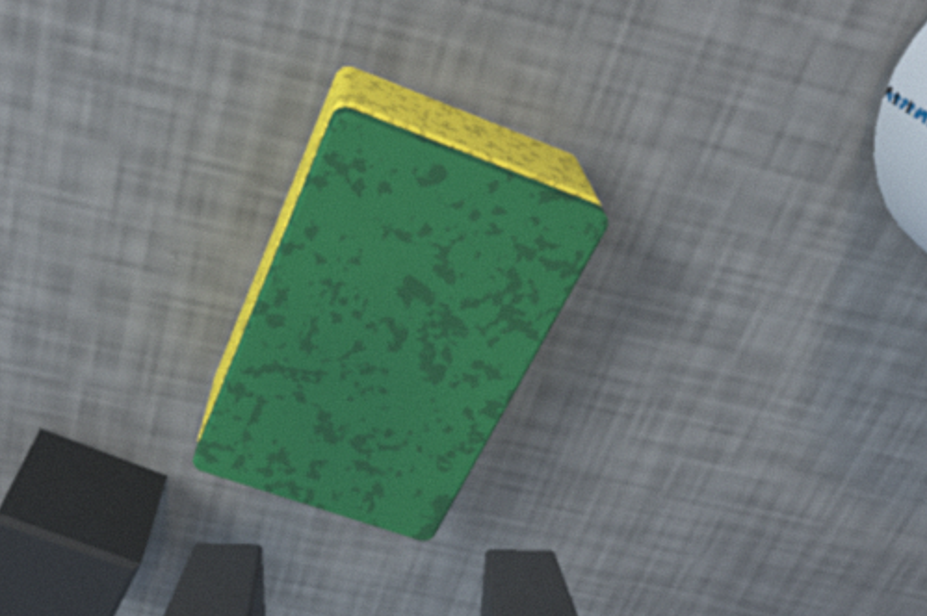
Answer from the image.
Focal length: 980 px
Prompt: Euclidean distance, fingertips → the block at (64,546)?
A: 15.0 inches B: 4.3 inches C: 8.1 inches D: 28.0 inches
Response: B

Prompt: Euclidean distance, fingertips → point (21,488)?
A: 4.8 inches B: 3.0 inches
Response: A

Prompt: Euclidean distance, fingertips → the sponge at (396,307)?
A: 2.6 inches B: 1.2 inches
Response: A

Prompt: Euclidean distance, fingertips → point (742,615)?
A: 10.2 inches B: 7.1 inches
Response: B

